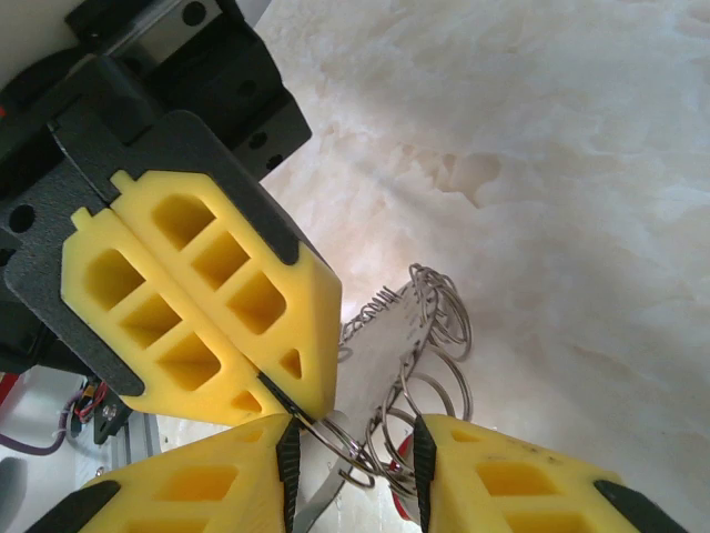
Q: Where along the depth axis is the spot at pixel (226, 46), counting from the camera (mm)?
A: 114 millimeters
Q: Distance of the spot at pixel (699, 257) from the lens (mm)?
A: 139 millimeters
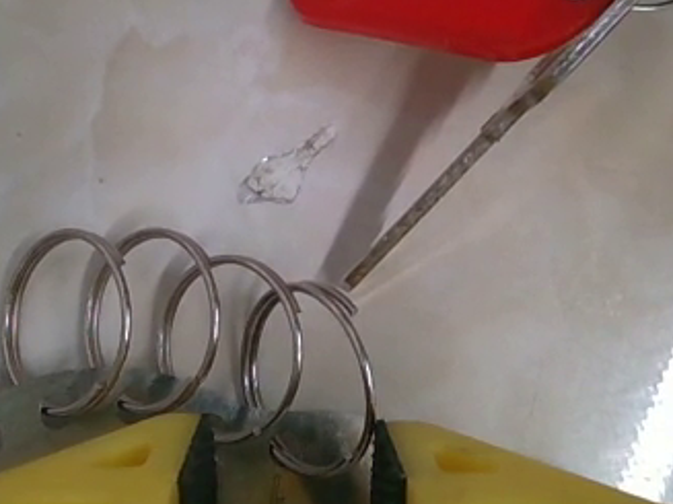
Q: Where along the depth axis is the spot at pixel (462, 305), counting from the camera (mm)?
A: 114 millimeters
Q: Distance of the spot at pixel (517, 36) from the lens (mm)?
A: 90 millimeters
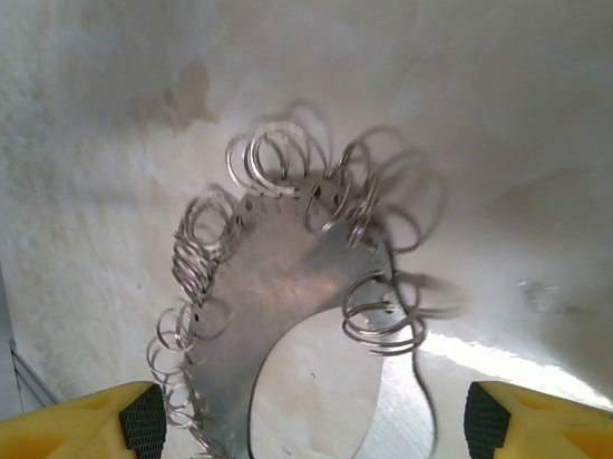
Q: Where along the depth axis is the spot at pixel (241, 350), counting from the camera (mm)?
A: 197 millimeters
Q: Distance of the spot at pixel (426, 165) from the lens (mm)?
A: 117 millimeters
